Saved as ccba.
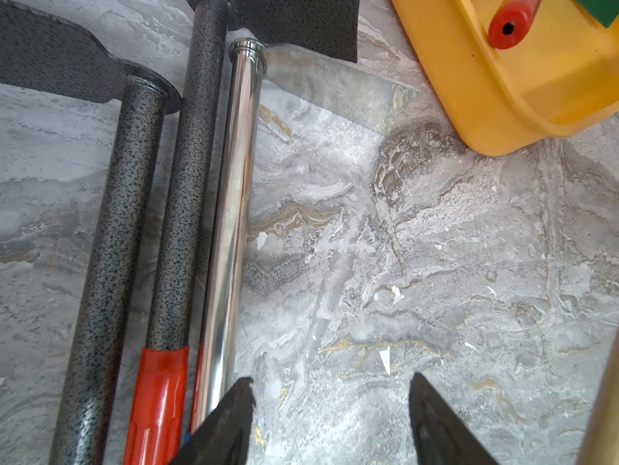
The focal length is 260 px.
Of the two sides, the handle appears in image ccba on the left.
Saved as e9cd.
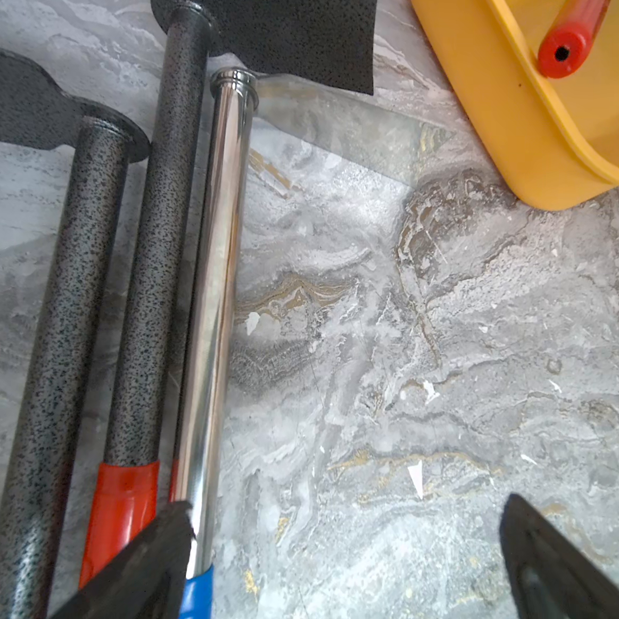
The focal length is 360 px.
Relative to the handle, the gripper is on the left.
